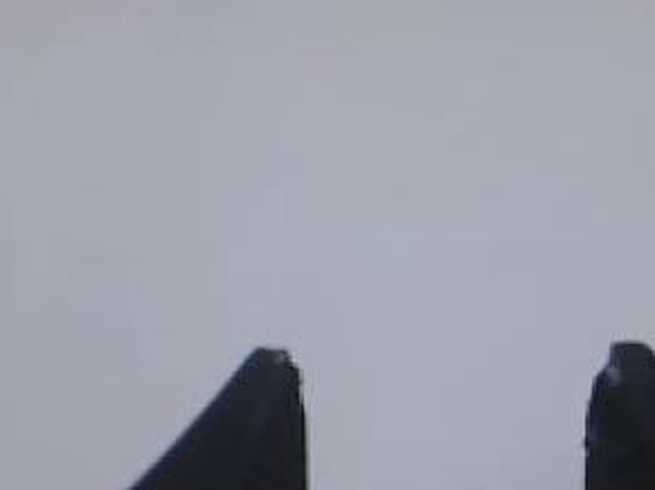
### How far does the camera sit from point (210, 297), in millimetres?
386 mm

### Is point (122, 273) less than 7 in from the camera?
no

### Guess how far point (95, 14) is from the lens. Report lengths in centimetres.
47.2 cm

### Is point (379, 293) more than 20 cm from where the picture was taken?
yes

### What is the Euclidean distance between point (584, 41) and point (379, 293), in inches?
5.4 in

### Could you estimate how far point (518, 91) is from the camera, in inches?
16.4 in

